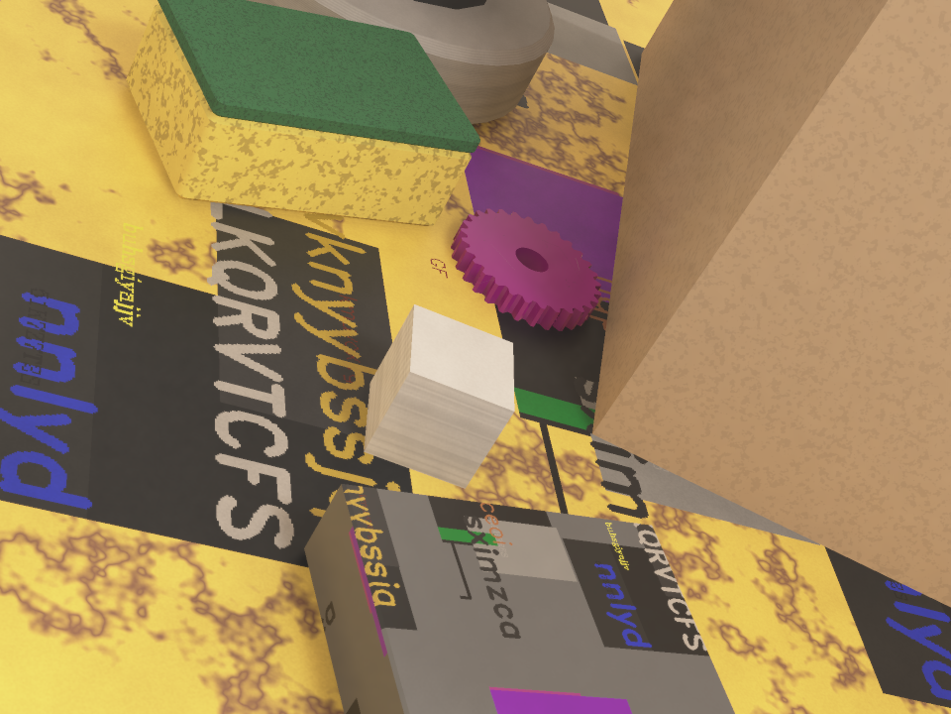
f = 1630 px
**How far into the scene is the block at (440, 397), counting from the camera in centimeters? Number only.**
44

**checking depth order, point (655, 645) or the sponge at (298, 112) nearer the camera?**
point (655, 645)

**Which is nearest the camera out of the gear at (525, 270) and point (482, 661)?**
point (482, 661)

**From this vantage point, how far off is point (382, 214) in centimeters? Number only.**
54

